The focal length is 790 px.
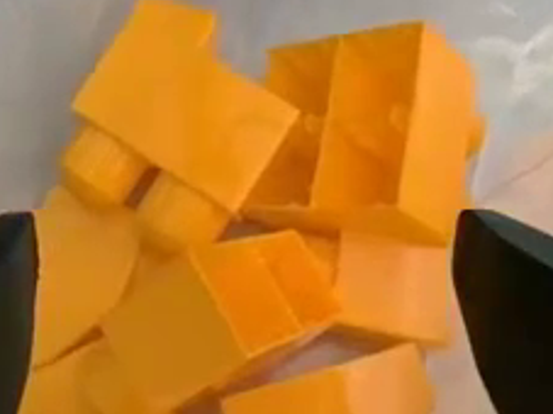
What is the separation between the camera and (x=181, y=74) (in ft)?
0.830

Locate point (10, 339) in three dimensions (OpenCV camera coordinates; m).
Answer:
(-0.031, 0.016, 0.092)

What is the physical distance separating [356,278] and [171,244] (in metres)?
0.059

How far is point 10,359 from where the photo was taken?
0.303ft

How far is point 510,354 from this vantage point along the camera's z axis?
97 millimetres

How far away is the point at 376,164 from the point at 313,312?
0.049 metres

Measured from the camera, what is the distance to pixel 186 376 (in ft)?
0.722

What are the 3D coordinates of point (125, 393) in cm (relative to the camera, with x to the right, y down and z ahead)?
(-4.3, 5.2, 22.5)

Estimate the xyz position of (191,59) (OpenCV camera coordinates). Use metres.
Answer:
(-0.029, -0.049, 0.257)

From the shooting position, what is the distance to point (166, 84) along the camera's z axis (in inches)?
9.87

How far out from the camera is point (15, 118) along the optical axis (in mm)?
310

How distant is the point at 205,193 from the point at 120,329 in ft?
0.156

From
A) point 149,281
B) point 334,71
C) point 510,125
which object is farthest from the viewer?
point 510,125

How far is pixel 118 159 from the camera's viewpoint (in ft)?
0.804

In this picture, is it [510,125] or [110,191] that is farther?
[510,125]

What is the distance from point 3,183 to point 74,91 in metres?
0.047

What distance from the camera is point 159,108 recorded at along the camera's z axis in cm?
24.7

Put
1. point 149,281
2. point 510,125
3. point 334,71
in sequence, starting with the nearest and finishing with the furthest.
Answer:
point 149,281
point 334,71
point 510,125

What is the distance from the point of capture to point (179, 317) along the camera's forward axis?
22.3 centimetres

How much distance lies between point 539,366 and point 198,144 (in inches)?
6.56
